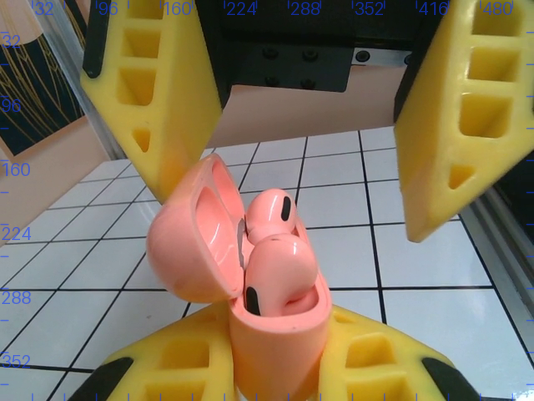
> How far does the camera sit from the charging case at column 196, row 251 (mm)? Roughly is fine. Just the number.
57
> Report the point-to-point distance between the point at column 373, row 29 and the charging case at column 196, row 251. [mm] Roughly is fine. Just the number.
108
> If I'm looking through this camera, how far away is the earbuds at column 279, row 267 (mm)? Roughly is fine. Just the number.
66
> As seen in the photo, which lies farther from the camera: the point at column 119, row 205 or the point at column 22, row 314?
point at column 119, row 205
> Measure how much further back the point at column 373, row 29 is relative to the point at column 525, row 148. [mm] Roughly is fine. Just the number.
46
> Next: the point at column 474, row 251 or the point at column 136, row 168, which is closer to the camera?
point at column 136, row 168
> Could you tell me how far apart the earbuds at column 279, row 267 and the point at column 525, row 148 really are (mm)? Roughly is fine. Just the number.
61
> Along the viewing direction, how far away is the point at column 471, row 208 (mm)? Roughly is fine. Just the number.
393
